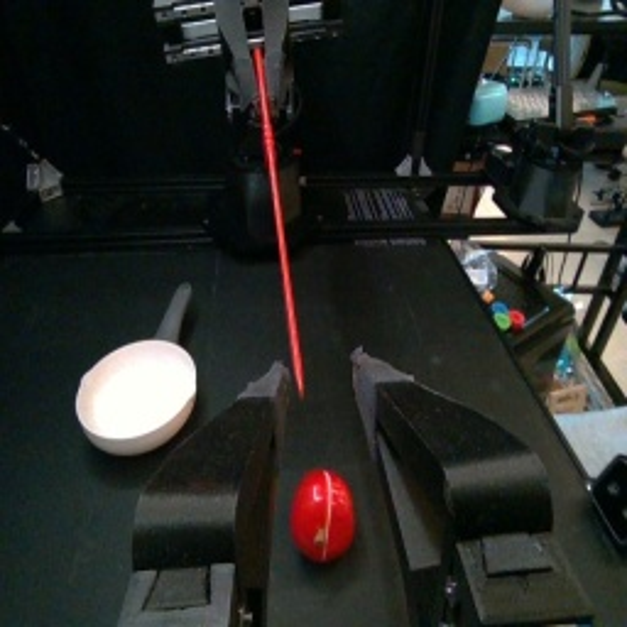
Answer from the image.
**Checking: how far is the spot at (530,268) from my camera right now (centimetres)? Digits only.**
93.4

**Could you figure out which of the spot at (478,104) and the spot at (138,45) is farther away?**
spot at (478,104)

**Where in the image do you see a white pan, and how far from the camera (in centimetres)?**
(138,393), 42.2 centimetres

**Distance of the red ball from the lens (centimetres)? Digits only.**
29.6

